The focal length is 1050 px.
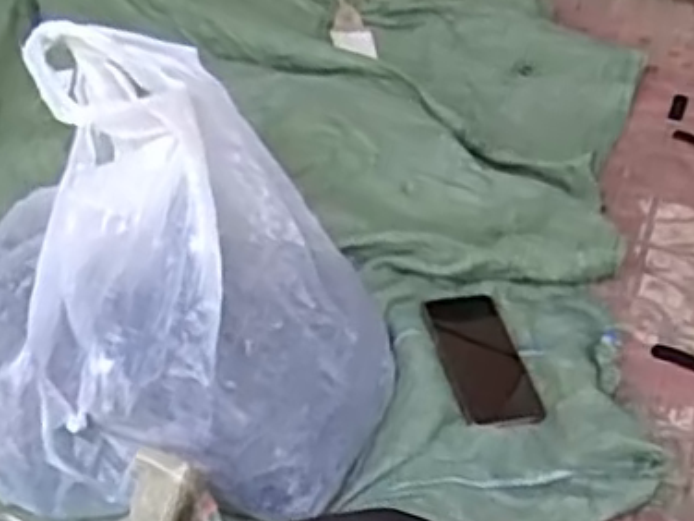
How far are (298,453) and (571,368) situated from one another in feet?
0.94

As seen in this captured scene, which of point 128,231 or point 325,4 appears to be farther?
point 325,4

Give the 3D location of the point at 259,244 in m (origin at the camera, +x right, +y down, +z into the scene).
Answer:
(-0.079, -0.014, 0.956)

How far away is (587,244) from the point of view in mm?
1114

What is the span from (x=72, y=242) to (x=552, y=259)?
48.5 cm

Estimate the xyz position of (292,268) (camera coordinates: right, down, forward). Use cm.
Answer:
(-4.9, 0.8, 95.3)

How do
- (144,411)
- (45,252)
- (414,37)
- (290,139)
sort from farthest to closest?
(414,37), (290,139), (45,252), (144,411)

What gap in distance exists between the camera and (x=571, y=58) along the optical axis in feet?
4.46

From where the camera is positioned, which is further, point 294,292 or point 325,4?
point 325,4

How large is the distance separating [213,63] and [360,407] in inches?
22.13

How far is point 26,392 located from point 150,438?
10.3 cm

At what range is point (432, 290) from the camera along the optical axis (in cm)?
106.4

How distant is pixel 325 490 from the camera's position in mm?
898

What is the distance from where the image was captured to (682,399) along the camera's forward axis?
3.292ft

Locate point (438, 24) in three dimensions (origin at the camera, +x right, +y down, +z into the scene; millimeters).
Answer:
(117, -301, 1356)

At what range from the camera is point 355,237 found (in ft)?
3.56

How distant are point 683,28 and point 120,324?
39.77 inches

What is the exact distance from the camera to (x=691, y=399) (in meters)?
1.00

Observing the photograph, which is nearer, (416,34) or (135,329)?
(135,329)

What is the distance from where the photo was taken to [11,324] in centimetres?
92.2

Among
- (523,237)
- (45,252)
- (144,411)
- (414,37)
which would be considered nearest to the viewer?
(144,411)

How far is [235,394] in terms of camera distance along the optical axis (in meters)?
0.86

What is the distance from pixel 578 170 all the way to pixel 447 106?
0.21 meters
